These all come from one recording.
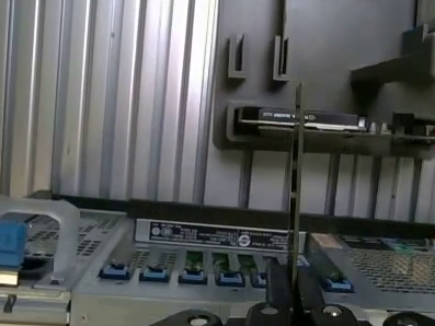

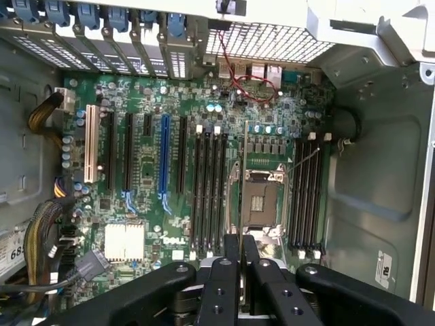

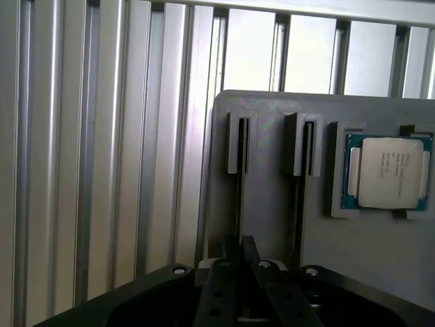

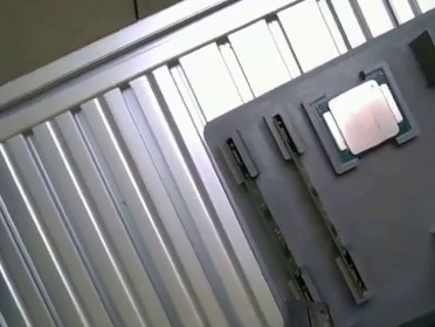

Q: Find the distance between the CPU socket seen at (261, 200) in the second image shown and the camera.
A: 33.8 cm
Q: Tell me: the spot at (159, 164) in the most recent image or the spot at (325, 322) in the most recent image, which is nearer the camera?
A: the spot at (325, 322) in the most recent image
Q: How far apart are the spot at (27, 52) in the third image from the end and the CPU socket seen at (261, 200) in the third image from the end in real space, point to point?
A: 28.8 cm
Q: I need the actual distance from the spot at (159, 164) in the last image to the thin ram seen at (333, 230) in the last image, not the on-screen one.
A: 13.7 cm
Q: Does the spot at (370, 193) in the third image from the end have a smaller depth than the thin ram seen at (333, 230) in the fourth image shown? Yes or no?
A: yes
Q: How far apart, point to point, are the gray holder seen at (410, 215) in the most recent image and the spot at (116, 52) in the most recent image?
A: 24.6 cm
